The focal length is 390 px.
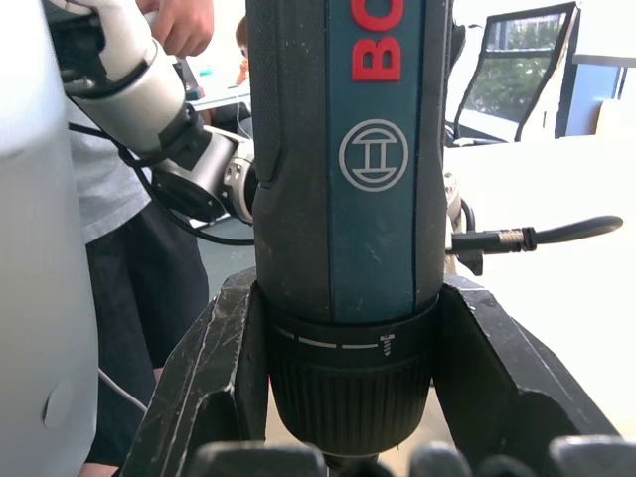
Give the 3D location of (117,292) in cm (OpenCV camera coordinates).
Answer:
(-30.2, 8.4, 57.2)

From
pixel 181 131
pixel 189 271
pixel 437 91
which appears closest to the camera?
pixel 437 91

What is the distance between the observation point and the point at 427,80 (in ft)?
0.206

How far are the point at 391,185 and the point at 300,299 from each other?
2.7 centimetres

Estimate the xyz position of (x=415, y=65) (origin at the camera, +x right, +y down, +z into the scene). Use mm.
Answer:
(16, -28, 62)

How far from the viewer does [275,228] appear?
0.071 metres

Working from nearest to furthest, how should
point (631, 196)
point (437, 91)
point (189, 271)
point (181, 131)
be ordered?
point (437, 91) → point (181, 131) → point (631, 196) → point (189, 271)

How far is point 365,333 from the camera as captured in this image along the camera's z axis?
7.2 cm

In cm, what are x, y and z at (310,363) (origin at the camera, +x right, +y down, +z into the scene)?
(-0.2, 2.5, 7.5)

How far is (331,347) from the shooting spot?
73 mm

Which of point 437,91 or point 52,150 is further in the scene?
point 52,150

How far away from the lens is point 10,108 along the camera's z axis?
141mm

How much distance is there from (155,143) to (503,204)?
371mm

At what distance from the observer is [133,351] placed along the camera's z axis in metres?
0.594

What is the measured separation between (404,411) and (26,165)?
0.162m

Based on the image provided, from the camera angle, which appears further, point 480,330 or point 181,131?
point 181,131

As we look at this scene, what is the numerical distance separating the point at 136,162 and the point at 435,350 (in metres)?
0.248

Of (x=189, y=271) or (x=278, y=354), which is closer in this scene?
(x=278, y=354)

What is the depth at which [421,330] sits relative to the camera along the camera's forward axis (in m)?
0.076

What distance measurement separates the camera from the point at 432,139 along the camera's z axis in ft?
0.214

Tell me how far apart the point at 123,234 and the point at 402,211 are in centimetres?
62.7

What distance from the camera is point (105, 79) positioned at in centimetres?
21.9

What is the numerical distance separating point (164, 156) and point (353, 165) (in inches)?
9.14
